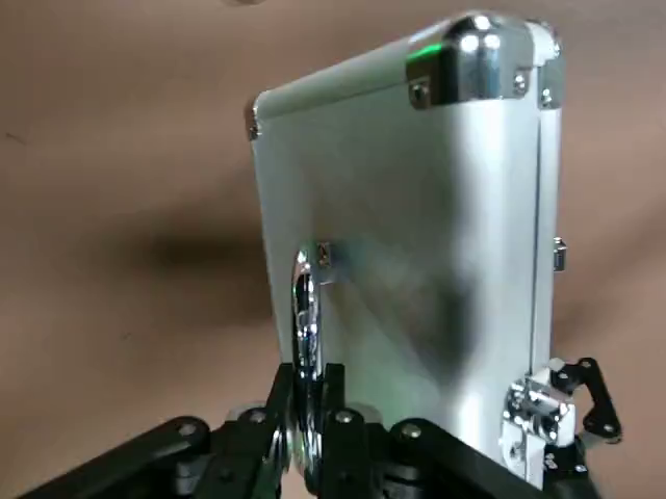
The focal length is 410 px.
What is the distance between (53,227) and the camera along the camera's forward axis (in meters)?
0.369

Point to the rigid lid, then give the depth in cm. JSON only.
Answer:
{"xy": [386, 228], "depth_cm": 14.5}

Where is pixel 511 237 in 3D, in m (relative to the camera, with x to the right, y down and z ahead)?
(0.054, -0.005, 0.124)

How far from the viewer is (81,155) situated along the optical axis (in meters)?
0.355

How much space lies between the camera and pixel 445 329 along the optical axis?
134 millimetres

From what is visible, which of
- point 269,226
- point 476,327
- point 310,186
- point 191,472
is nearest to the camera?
point 191,472

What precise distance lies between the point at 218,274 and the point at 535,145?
322 mm

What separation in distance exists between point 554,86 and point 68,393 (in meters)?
0.487

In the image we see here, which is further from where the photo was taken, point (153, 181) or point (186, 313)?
point (186, 313)

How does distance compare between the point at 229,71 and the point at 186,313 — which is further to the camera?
the point at 186,313

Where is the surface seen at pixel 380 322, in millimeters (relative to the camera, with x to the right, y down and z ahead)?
(18, 27, 159)

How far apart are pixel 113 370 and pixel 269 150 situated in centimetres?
33.4

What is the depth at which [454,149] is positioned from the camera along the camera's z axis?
11.7cm

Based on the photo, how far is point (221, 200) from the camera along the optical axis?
0.371m

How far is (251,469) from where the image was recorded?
3.23 inches

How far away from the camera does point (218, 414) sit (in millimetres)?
427

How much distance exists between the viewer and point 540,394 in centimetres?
14.1
